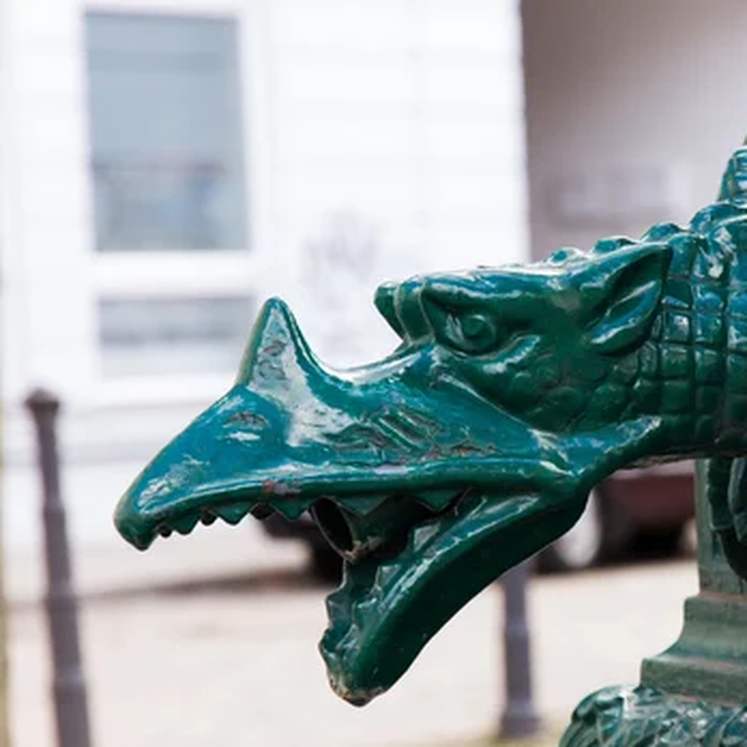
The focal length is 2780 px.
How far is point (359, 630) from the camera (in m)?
1.48
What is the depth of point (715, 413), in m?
1.54
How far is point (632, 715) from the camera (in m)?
1.79
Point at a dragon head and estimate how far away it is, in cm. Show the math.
Position in the image: (426, 441)
Opposite edges: (142, 548), (662, 295)
Apparent size = sqrt((662 - 142)^2 + (548 - 295)^2) = 578 px
Real size ≈ 30.9 cm
Depth = focal length * real size / apparent size = 2780 * 30.9 / 578 = 148.6 cm
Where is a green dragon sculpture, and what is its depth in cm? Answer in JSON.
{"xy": [692, 365], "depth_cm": 153.2}
